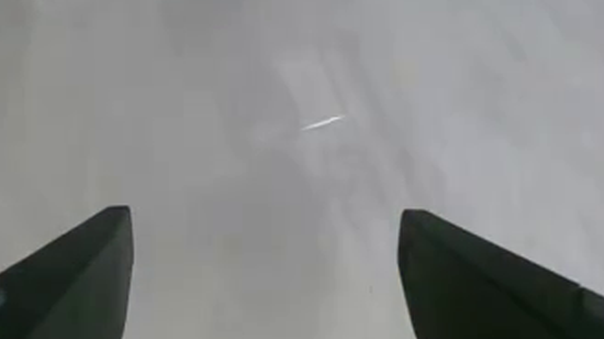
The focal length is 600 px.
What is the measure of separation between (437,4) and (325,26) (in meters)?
0.05

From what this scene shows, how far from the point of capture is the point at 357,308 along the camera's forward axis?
0.21m

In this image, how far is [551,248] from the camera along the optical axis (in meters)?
0.21

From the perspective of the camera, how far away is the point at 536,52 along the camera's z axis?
0.869ft

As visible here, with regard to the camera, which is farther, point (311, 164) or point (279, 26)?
point (279, 26)

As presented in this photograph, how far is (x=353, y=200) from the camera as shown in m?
0.23

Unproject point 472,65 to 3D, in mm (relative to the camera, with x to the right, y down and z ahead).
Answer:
(72, -46, 266)

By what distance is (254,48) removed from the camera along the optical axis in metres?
0.30

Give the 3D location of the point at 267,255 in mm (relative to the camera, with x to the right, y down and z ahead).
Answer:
(-14, 32, 225)

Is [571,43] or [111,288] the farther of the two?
[571,43]

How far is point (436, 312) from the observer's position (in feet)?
0.32

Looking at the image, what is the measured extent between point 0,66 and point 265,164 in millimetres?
188

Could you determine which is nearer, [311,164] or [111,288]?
[111,288]

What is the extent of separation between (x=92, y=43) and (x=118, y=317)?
0.876 feet

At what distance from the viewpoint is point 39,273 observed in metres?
0.07

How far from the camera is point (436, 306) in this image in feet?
0.32

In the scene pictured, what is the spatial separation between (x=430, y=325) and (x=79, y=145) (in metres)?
0.22

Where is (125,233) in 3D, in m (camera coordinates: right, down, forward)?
(-0.028, 0.010, 0.093)

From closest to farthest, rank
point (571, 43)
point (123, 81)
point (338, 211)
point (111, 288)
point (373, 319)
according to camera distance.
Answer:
point (111, 288) → point (373, 319) → point (338, 211) → point (571, 43) → point (123, 81)

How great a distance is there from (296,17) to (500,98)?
0.11 meters

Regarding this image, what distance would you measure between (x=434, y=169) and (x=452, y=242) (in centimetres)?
14.5

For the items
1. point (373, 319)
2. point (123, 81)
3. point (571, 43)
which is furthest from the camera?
point (123, 81)

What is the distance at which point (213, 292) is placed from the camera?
0.719 ft
